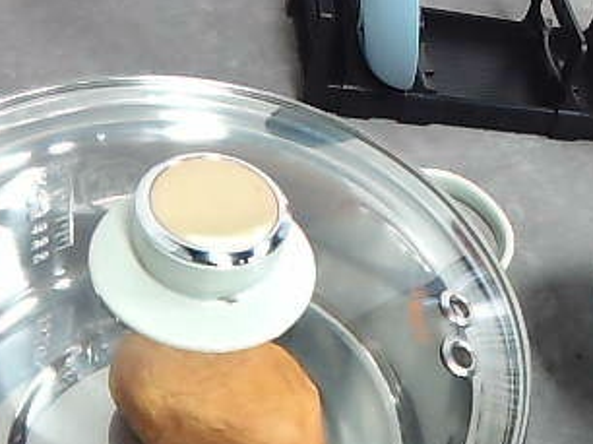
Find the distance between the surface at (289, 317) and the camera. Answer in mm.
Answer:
Approximately 287 mm
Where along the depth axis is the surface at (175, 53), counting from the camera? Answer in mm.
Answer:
Approximately 640 mm
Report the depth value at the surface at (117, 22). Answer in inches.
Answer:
Approximately 25.6 in
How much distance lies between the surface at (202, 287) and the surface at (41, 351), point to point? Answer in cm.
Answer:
Approximately 15.7 cm
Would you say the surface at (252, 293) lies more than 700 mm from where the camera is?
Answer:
No
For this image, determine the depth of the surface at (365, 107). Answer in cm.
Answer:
Approximately 62.4 cm
